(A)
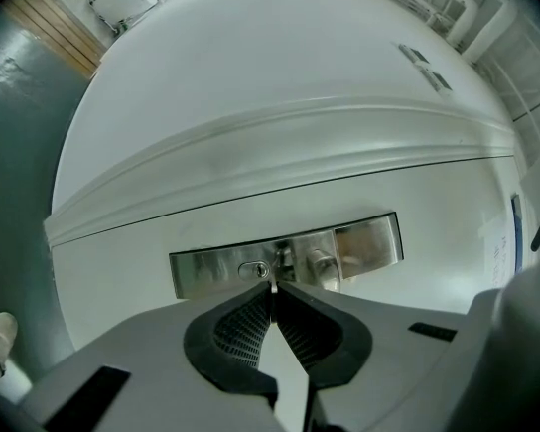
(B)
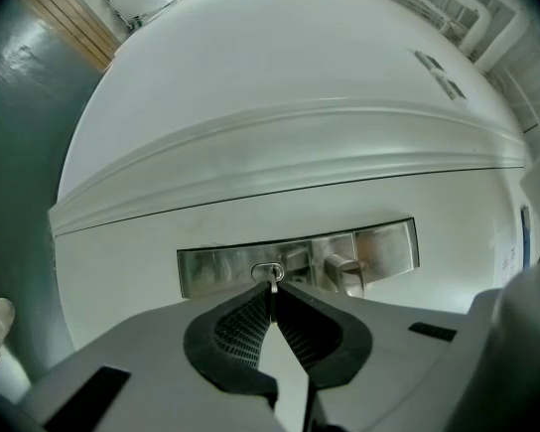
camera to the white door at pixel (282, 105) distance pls 165 millimetres
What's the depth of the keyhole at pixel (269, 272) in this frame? 158 millimetres
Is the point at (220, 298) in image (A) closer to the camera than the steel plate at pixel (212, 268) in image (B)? yes
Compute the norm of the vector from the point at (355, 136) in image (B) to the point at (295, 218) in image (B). 132 millimetres
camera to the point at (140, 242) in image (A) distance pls 200 millimetres
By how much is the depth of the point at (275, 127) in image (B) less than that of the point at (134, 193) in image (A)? 26 millimetres
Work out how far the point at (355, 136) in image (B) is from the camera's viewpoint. 161 millimetres
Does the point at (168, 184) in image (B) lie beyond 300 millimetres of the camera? no
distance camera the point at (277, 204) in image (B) 175 millimetres
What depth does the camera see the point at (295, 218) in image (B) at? 171 millimetres
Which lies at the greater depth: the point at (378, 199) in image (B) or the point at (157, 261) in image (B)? the point at (157, 261) in image (B)
